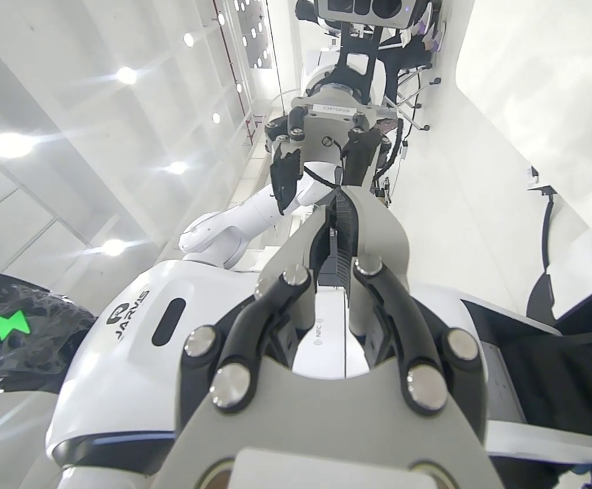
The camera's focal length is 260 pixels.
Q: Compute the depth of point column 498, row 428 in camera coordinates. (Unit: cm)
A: About 36.9 cm
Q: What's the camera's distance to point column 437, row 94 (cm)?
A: About 223.3 cm
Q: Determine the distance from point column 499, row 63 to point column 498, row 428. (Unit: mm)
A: About 556 mm
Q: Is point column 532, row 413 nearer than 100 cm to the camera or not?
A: Yes
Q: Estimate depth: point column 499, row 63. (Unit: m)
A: About 0.346 m
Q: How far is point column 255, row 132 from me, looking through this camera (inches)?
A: About 288.7 in
